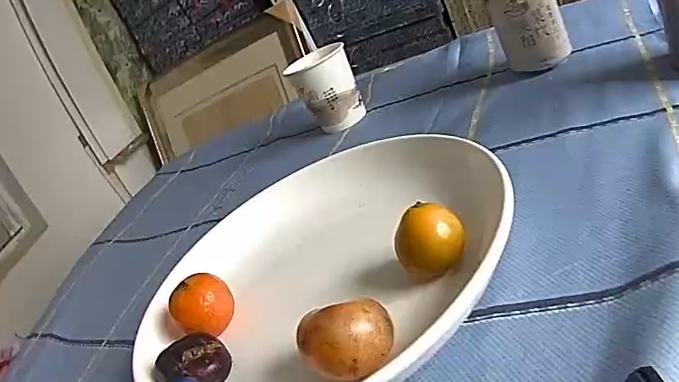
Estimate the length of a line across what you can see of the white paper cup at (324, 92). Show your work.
True size ≈ 6.0 cm
Endpoints: (305, 103), (354, 76)
Size in pixels = √((354 - 305)² + (103 - 76)²) = 56 px
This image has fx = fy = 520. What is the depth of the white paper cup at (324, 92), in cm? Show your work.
Distance = focal length · true size / size in pixels = 520 · 6.0 / 56 = 55.7 cm
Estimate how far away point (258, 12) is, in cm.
145.4
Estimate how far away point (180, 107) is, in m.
1.51
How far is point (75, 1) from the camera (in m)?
1.35
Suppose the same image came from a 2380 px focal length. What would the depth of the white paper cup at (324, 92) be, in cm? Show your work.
Distance = focal length · true size / size in pixels = 2380 · 6.0 / 56 = 255.0 cm
